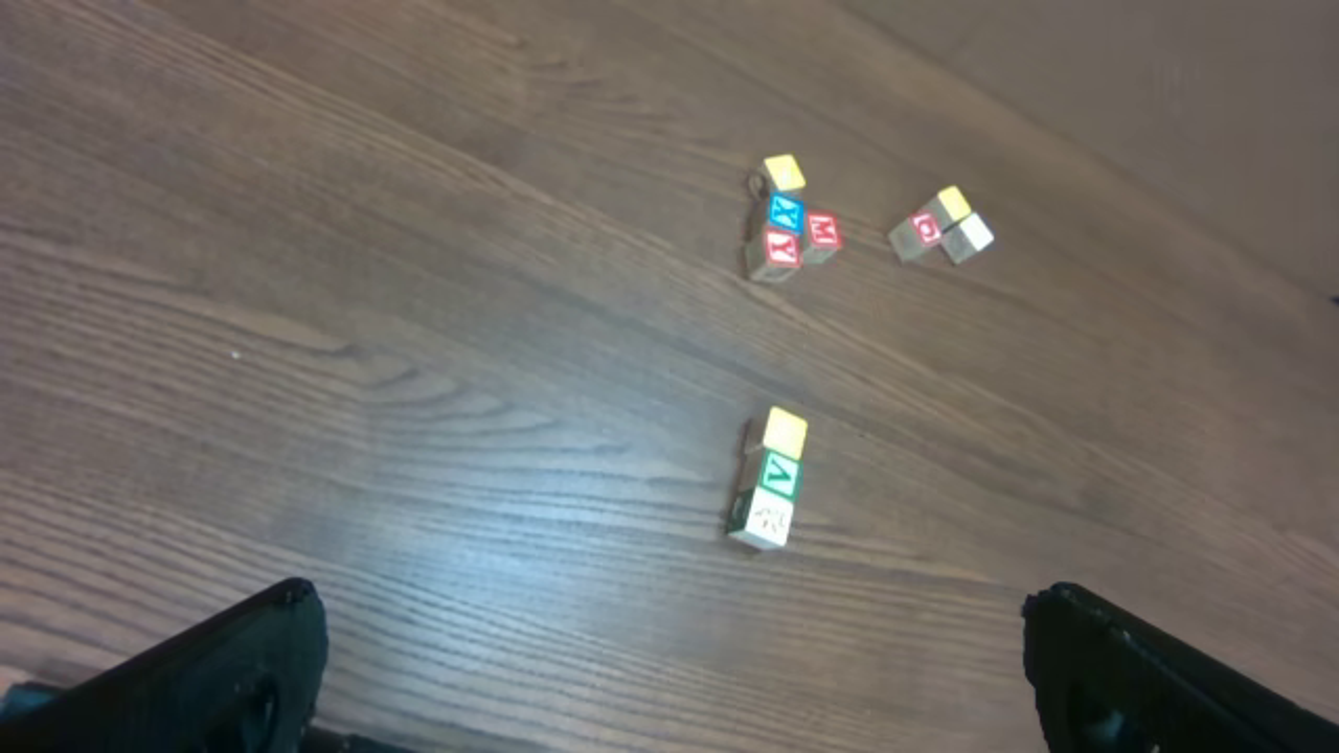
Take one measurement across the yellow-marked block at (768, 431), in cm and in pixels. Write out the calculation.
Real span ≈ 4.0 cm
Edges: (749, 429), (805, 436)
Span in the image = √((805 − 749)² + (436 − 429)²) = 56 px
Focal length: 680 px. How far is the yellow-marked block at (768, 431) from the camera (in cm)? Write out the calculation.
Distance = focal length × real span ÷ span in the image = 680 × 4.0 ÷ 56 = 48.6 cm
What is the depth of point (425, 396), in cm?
41.5
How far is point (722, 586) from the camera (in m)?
0.452
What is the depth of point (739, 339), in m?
0.517
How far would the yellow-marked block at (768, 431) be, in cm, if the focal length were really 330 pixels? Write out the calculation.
Distance = focal length × real span ÷ span in the image = 330 × 4.0 ÷ 56 = 23.6 cm
